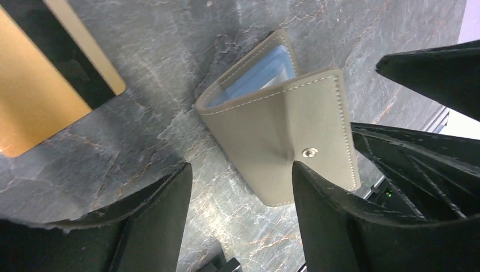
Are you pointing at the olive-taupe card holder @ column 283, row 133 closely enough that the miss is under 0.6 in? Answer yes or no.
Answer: no
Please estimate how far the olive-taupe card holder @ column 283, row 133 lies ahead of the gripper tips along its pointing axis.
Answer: Estimated 8 mm.
